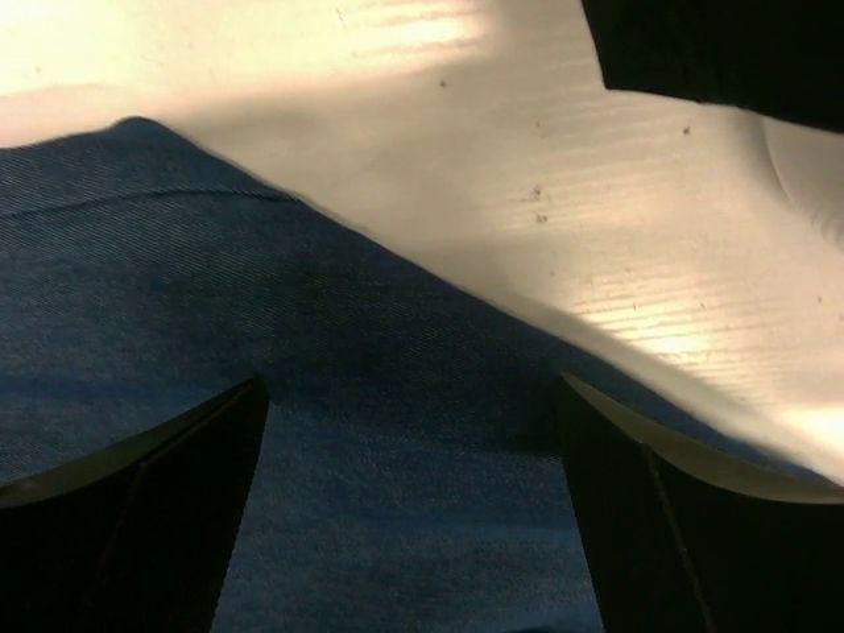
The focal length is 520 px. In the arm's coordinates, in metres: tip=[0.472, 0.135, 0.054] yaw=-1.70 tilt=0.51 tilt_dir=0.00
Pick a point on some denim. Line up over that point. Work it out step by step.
Denim: at (165, 277)
Going straight down, the gripper lands at: (410, 369)
Offset right in the picture ≈ -0.072 m
Offset up in the picture ≈ 0.030 m
Picture right, in the arm's axes = (cos(yaw), sin(yaw)) = (cos(-1.70), sin(-1.70)) = (-0.129, -0.992)
Picture up, in the arm's axes = (-sin(yaw), cos(yaw)) = (0.992, -0.129)
Move = offset right · picture right + offset up · picture up = -0.072 · (-0.129, -0.992) + 0.030 · (0.992, -0.129) = (0.039, 0.068) m
Target = tip + move = (0.472, 0.135) + (0.039, 0.068) = (0.511, 0.203) m
Length of the move = √(0.039² + 0.068²) = 0.078 m
Lined up before the move (within 0.02 m)? 0.078 ≥ 0.02, so no
